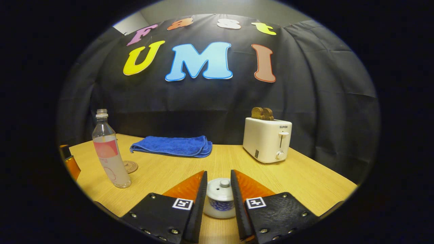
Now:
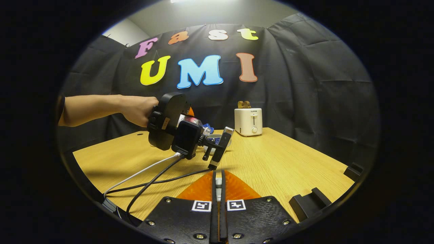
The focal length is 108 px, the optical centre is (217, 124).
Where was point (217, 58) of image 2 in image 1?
[226, 46]
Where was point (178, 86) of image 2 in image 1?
[167, 77]
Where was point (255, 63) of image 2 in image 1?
[273, 60]
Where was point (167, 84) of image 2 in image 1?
[153, 75]
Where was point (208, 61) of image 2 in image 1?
[213, 48]
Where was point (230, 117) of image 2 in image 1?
[237, 129]
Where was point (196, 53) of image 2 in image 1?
[199, 39]
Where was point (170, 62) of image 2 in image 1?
[163, 48]
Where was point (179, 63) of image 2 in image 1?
[174, 48]
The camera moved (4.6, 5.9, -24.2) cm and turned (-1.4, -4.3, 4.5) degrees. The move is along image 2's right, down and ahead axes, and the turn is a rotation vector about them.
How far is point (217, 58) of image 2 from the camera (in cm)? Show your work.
Same point in image 1: (226, 46)
Lens distortion: too large to triangulate
Depth ≈ 69.3 cm
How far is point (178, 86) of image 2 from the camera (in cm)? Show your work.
Same point in image 1: (167, 77)
Lens distortion: too large to triangulate
Depth ≈ 72.7 cm
